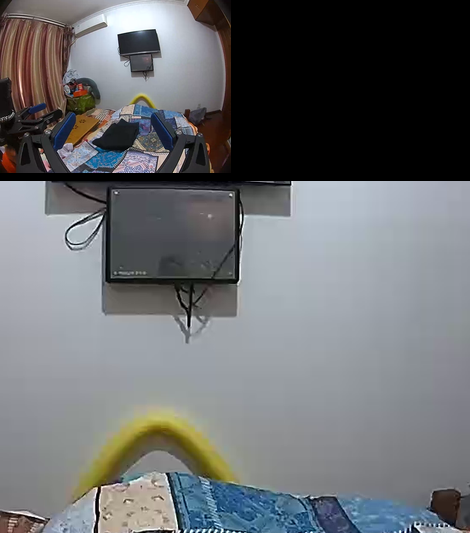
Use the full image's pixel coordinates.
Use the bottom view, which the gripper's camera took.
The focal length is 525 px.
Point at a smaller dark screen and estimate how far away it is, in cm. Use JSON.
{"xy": [171, 235], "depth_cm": 149.3}
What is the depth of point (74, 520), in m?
0.892
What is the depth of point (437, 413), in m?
1.793
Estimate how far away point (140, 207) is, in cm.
146.7
